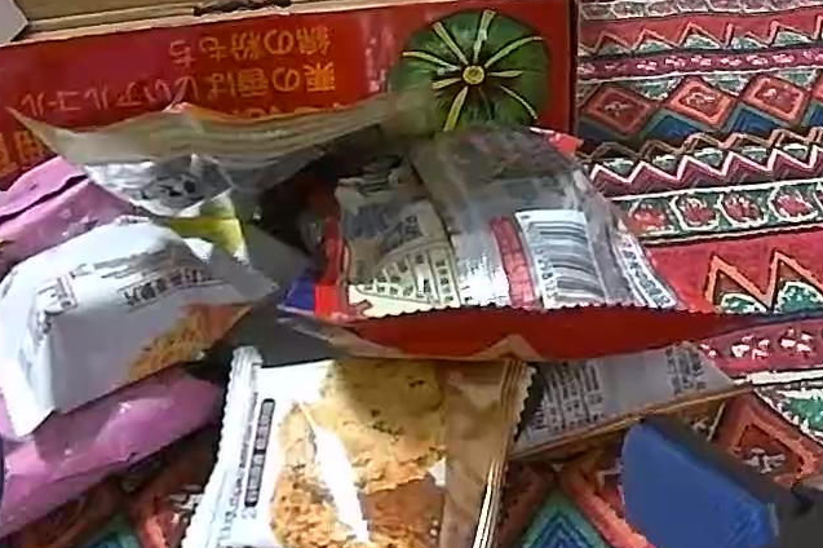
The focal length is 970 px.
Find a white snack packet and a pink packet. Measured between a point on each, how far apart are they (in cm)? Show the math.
White snack packet: at (124, 303), depth ≈ 23.0 cm
Pink packet: at (118, 432), depth ≈ 22.7 cm
Gap across the image ≈ 3.2 cm
Depth gap = 23.0 − 22.7 = 0.3 cm
Total distance = √(gap across the image² + depth gap²) = √(3.2² + 0.3²) = 3.2 cm
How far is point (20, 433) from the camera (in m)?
0.222
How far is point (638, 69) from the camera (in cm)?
42.8
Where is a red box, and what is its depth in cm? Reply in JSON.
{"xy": [290, 47], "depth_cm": 33.8}
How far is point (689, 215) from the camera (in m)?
0.317
